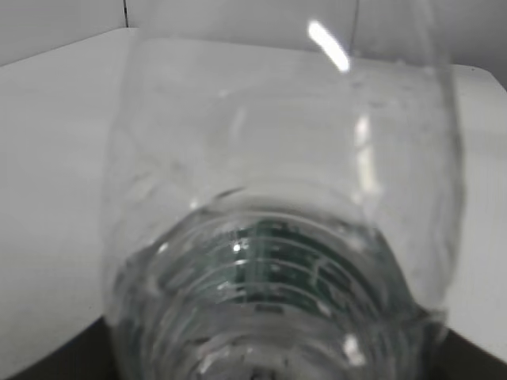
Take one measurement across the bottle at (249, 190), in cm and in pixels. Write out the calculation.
Real size ≈ 25.3 cm
Edge pixels: (104, 190), (462, 190)
Apparent size = 462 - 104 = 358 px
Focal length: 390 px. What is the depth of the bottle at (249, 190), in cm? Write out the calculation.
Distance = focal length * real size / apparent size = 390 * 25.3 / 358 = 27.6 cm
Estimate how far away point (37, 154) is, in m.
0.290
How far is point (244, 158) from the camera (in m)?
0.306
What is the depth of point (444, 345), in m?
0.069
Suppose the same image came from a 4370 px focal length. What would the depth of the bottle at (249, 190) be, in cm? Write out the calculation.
Distance = focal length * real size / apparent size = 4370 * 25.3 / 358 = 308.8 cm
